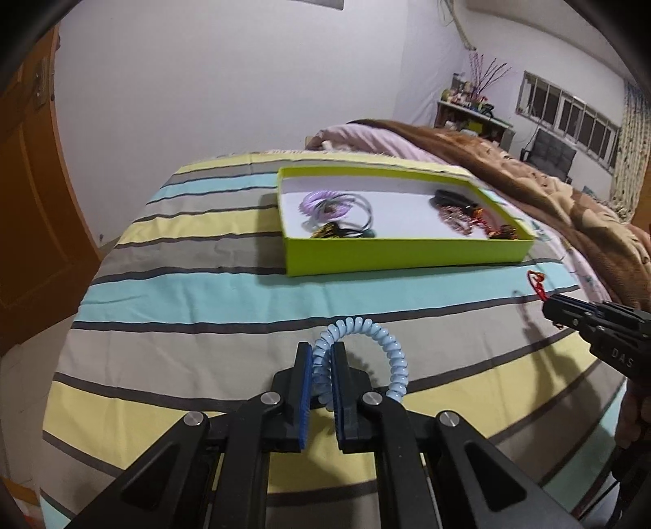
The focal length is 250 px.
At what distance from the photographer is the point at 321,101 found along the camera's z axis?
3.886ft

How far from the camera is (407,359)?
0.146 meters

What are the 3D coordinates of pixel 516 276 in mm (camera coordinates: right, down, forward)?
(213, -9, 215)

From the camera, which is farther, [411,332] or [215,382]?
[411,332]

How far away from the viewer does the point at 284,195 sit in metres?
0.280

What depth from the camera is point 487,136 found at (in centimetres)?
171.6

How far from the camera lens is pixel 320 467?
0.099 metres

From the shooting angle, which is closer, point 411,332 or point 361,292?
point 411,332

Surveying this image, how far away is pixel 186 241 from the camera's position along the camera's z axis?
211mm

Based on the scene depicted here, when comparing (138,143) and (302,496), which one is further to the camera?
(138,143)

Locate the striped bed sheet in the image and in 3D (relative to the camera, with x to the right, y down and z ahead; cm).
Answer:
(183, 293), at (-10.4, 0.7, 16.7)

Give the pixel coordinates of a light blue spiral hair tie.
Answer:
(390, 346)

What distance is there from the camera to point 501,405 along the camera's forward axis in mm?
120

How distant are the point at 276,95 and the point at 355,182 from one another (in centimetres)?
114.7

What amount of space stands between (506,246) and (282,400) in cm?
25.2

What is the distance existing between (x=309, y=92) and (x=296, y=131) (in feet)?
0.828

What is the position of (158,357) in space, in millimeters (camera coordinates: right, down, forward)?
(-105, 47, 130)

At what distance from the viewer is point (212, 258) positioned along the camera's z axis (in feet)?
0.643

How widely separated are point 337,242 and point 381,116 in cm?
186.5
